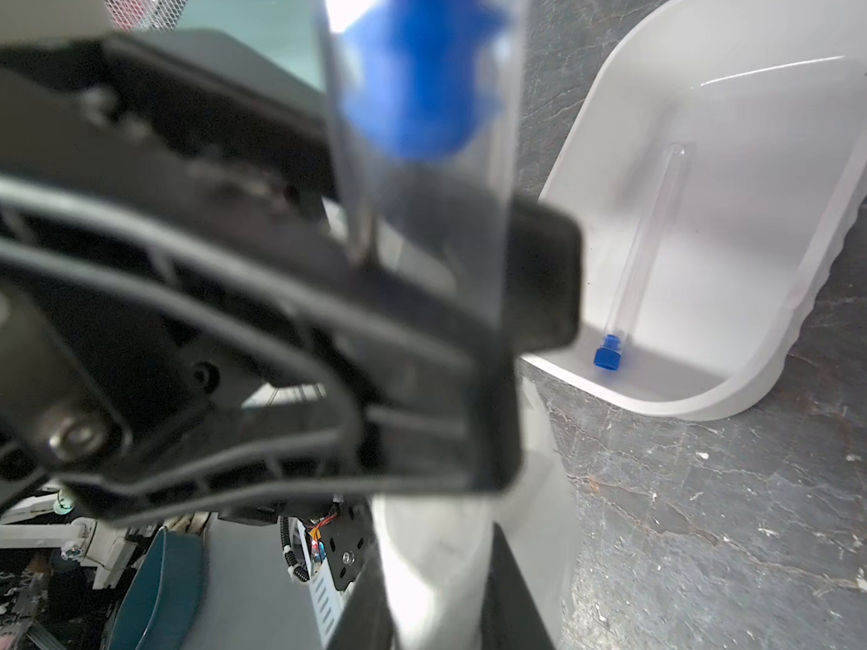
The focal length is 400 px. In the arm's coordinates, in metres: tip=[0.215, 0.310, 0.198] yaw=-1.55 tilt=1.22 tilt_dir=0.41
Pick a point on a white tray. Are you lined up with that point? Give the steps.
White tray: pixel (771, 76)
Going straight down, the gripper lands at: (703, 596)
Gap right in the picture ≈ 0.136 m
Gap up in the picture ≈ 0.265 m
Picture right, in the arm's axes = (cos(yaw), sin(yaw)) = (cos(-1.55), sin(-1.55)) = (0.021, -1.000)
Picture up, in the arm's axes = (-sin(yaw), cos(yaw)) = (1.000, 0.021)
Move = gap right · picture right + gap up · picture up = 0.136 · (0.021, -1.000) + 0.265 · (1.000, 0.021) = (0.268, -0.130) m
Target = tip + move = (0.215, 0.310) + (0.268, -0.130) = (0.483, 0.180) m
Distance to move = √(0.268² + (-0.130)²) = 0.298 m
Lined up (within 0.02 m)? 0.298 ≥ 0.02, so no
